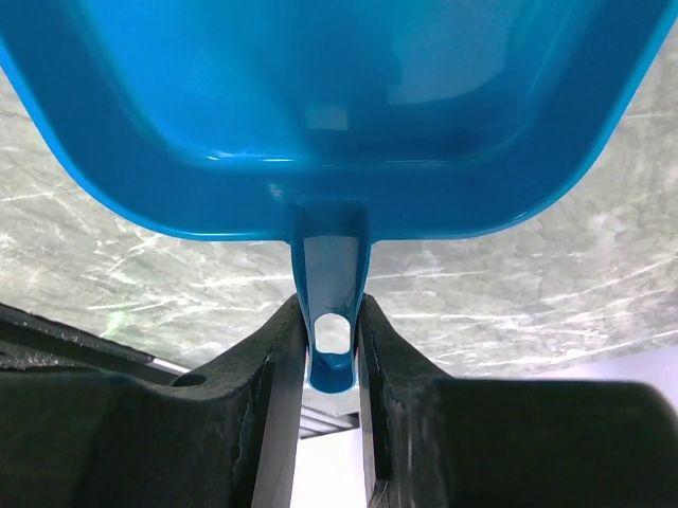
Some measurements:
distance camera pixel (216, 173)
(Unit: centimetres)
11.5

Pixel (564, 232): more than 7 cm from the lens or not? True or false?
true

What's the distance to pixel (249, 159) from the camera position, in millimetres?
117

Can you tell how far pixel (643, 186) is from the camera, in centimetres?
15.1

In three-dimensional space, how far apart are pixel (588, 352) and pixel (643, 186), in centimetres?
20.6

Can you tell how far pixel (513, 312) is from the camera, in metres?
0.237

